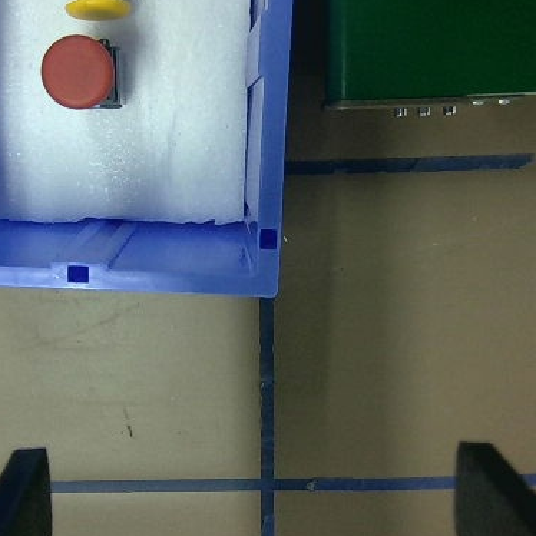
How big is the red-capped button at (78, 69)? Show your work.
Actual size: about 3.8 cm
Opposite edges: (78, 35), (78, 108)
Size in the image = 108 - 35 = 73 px
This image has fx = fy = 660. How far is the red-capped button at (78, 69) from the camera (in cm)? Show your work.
Distance from the camera = focal length * actual size / size in the image = 660 * 3.8 / 73 = 34.4 cm
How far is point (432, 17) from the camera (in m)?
0.376
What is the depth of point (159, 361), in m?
0.487
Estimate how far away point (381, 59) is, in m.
0.380
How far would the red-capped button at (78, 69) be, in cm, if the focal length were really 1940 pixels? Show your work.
Distance from the camera = focal length * actual size / size in the image = 1940 * 3.8 / 73 = 101.0 cm
